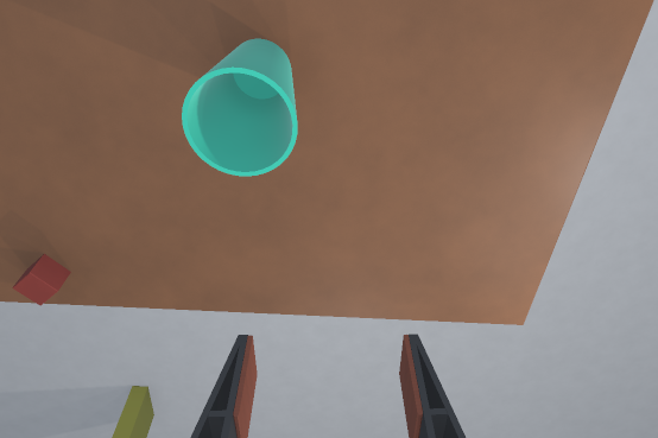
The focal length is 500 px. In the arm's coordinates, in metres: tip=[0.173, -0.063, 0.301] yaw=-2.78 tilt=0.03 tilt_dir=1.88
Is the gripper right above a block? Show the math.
Block: pixel (42, 279)
Going straight down, the gripper lands at: (328, 62)
Offset right in the image ≈ -0.261 m
Offset up in the image ≈ -0.189 m
Image right, in the arm's axes = (cos(yaw), sin(yaw)) = (cos(-2.78), sin(-2.78)) = (-0.935, -0.354)
Image up, in the arm's axes = (-sin(yaw), cos(yaw)) = (0.354, -0.935)
Move = offset right × image right + offset up × image up = -0.261 × (-0.935, -0.354) + (-0.189) × (0.354, -0.935) = (0.177, 0.269) m
New position = tip + move = (0.173, -0.063) + (0.177, 0.269) = (0.350, 0.206) m
Distance to move = √(0.177² + 0.269²) = 0.322 m
Lined up (within 0.02 m)? 0.322 ≥ 0.02, so no
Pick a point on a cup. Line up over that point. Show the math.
Cup: pixel (244, 110)
Going straight down, the gripper lands at: (328, 62)
Offset right in the image ≈ -0.062 m
Offset up in the image ≈ -0.027 m
Image right, in the arm's axes = (cos(yaw), sin(yaw)) = (cos(-2.78), sin(-2.78)) = (-0.935, -0.354)
Image up, in the arm's axes = (-sin(yaw), cos(yaw)) = (0.354, -0.935)
Move = offset right × image right + offset up × image up = -0.062 × (-0.935, -0.354) + (-0.027) × (0.354, -0.935) = (0.048, 0.047) m
New position = tip + move = (0.173, -0.063) + (0.048, 0.047) = (0.221, -0.016) m
Distance to move = √(0.048² + 0.047²) = 0.067 m
Lined up before the move (within 0.02 m)? 0.067 ≥ 0.02, so no
